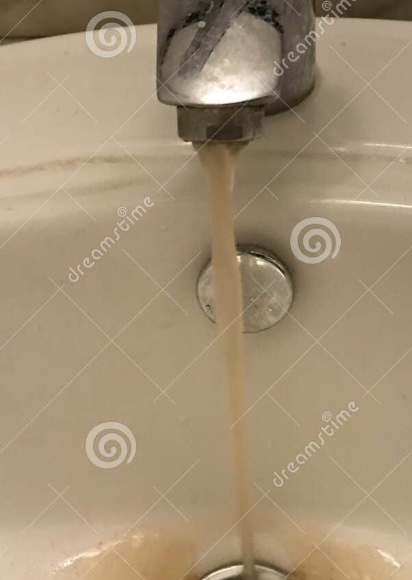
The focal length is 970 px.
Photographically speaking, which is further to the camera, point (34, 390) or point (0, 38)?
point (0, 38)

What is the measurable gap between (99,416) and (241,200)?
0.13 meters

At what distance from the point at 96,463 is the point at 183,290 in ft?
0.35

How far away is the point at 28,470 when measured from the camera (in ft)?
1.55

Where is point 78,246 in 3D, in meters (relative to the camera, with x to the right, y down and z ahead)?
(-0.05, -0.02, 0.42)

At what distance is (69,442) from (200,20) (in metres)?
0.22

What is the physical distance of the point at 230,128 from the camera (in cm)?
34

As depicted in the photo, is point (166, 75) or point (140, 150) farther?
point (140, 150)

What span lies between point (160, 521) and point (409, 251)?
7.7 inches

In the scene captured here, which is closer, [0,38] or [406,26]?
[406,26]

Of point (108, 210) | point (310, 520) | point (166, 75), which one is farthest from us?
point (310, 520)

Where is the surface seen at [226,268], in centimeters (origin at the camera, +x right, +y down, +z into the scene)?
(1, -1, 39)

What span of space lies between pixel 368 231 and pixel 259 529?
18 centimetres

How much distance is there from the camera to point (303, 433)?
1.53ft

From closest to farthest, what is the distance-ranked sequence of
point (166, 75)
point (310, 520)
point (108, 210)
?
1. point (166, 75)
2. point (108, 210)
3. point (310, 520)

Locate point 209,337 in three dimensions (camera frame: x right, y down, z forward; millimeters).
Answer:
(1, 22, 444)

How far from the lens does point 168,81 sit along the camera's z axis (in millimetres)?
326

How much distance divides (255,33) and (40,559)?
283mm

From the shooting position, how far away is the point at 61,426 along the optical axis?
18.4 inches

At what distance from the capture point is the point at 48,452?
0.47 m

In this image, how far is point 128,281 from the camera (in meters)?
0.43

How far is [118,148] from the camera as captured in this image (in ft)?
1.40

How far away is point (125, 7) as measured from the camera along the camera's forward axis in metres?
0.53
